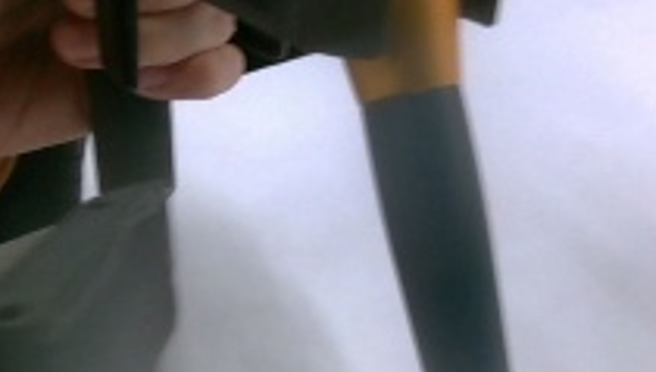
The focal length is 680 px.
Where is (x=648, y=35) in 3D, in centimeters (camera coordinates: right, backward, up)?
(19.6, -40.0, 9.2)

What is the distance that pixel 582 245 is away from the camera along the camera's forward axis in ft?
0.88

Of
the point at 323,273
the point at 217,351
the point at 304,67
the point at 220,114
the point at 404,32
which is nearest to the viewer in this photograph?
the point at 404,32

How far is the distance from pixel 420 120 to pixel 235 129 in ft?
1.12

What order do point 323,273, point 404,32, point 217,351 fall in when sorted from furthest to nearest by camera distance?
point 323,273 > point 217,351 > point 404,32

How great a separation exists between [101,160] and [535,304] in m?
0.16

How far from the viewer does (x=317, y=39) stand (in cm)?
9.4

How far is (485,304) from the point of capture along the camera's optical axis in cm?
10.4

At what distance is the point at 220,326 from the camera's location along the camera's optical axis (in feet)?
0.93

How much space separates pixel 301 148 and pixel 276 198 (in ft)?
0.15

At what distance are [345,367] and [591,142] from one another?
17.0 centimetres

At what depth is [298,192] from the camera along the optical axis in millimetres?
354

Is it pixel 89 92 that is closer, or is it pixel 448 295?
pixel 448 295

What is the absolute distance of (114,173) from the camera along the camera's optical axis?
21.6 centimetres

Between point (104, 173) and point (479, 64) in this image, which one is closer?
point (104, 173)

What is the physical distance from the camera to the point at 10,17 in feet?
0.65

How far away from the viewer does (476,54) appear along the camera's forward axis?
0.44 meters

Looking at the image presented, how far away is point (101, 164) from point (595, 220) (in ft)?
0.64

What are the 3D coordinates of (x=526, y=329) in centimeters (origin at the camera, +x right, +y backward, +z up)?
(7.2, -24.2, -5.2)

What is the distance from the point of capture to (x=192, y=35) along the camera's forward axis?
188mm

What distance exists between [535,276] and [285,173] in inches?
6.15

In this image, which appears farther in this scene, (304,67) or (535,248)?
(304,67)

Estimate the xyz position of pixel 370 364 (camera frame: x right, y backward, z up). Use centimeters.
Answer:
(1.6, -24.7, -6.5)
